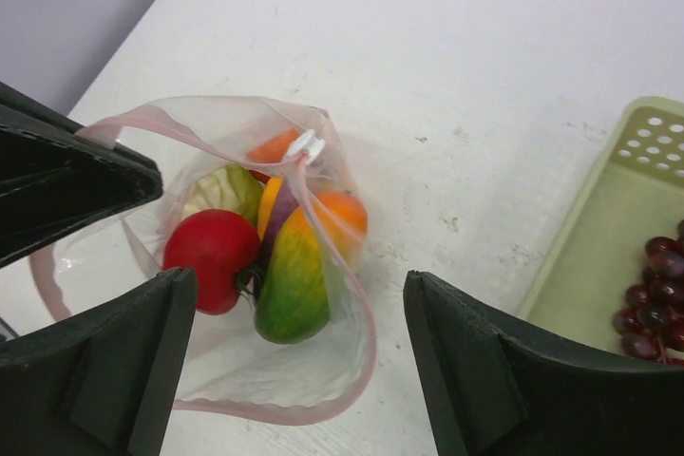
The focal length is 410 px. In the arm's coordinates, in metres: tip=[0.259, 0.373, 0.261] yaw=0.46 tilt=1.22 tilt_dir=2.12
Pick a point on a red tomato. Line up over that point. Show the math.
Red tomato: pixel (211, 252)
Going straight down, the gripper lands at: (371, 334)
Gap right in the image ≈ -0.099 m
Gap up in the image ≈ 0.050 m
Image right, in the arm's axes = (cos(yaw), sin(yaw)) = (cos(0.46), sin(0.46)) = (0.896, 0.444)
Image up, in the arm's axes = (-sin(yaw), cos(yaw)) = (-0.444, 0.896)
Move = gap right * image right + gap up * image up = -0.099 * (0.896, 0.444) + 0.050 * (-0.444, 0.896) = (-0.111, 0.001) m
Target = tip + move = (0.259, 0.373) + (-0.111, 0.001) = (0.148, 0.374) m
Distance to move = sqrt((-0.111)^2 + 0.001^2) = 0.111 m
Lined up to begin with (within 0.02 m)? 0.111 >= 0.02, so no
